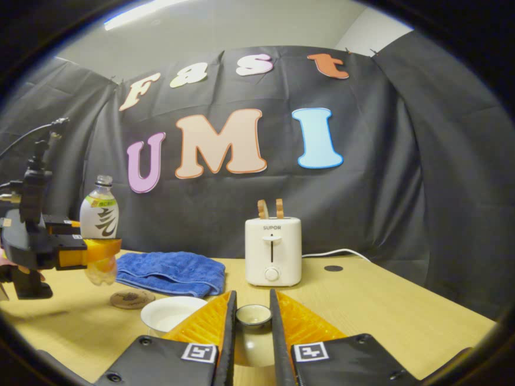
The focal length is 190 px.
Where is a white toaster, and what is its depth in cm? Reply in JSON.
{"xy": [271, 233], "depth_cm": 40.7}
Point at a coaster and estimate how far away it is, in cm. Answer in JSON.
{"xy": [129, 299], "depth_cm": 28.0}
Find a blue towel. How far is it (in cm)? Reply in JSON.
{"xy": [174, 273], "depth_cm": 39.1}
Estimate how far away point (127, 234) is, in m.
0.798
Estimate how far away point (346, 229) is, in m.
0.646
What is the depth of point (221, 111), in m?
0.682
